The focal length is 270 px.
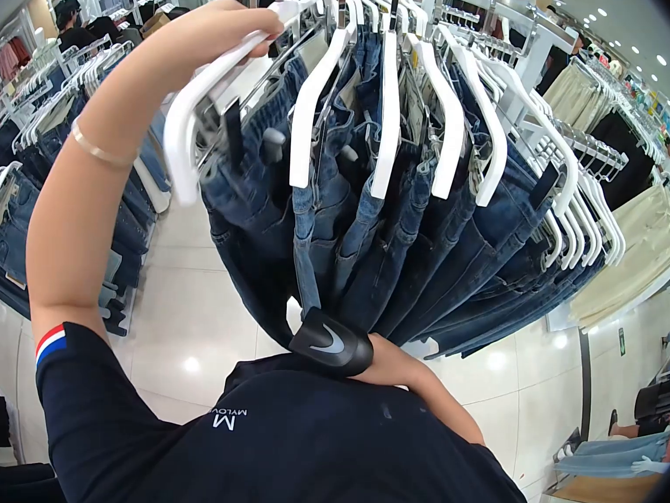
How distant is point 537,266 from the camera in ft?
1.226

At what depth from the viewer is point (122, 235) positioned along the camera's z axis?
1.011 meters

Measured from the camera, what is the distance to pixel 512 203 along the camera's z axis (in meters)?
0.266

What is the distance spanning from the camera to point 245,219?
229 millimetres

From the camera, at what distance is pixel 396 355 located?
34.0 cm

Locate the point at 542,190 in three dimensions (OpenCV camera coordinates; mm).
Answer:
(221, -63, 217)

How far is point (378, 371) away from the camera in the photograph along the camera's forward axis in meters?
0.323

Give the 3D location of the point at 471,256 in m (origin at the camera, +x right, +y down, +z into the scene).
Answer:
(0.207, 0.009, 0.373)

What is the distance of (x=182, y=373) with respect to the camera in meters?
1.114

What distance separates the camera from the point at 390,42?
216 mm

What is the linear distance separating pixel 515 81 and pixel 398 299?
378 mm

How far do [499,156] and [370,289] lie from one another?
0.248 metres

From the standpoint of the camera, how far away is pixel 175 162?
0.402 feet

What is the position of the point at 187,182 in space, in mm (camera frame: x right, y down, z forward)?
(-85, -40, 136)
